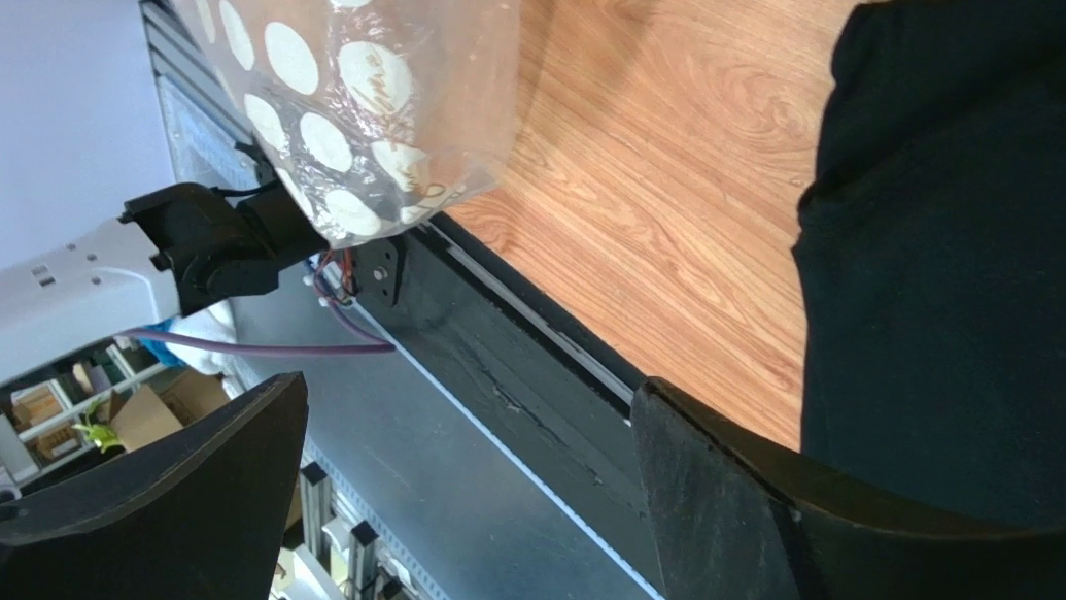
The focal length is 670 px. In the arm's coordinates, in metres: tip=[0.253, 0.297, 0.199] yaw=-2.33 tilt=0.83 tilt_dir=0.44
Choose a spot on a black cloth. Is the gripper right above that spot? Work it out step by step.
Black cloth: at (963, 251)
Where the gripper would land: (812, 156)
Error right in the picture ≈ 0.060 m
Error up in the picture ≈ -0.011 m
Picture right, in the arm's axes = (cos(yaw), sin(yaw)) = (cos(-2.33), sin(-2.33)) = (-0.688, -0.725)
Picture up, in the arm's axes = (-sin(yaw), cos(yaw)) = (0.725, -0.688)
Move = error right × picture right + error up × picture up = 0.060 × (-0.688, -0.725) + (-0.011) × (0.725, -0.688) = (-0.049, -0.036) m
Goal = tip + move = (0.253, 0.297) + (-0.049, -0.036) = (0.204, 0.261) m
Length of the move = √((-0.049)² + (-0.036)²) = 0.061 m
Lined up (within 0.02 m)? 0.061 ≥ 0.02, so no
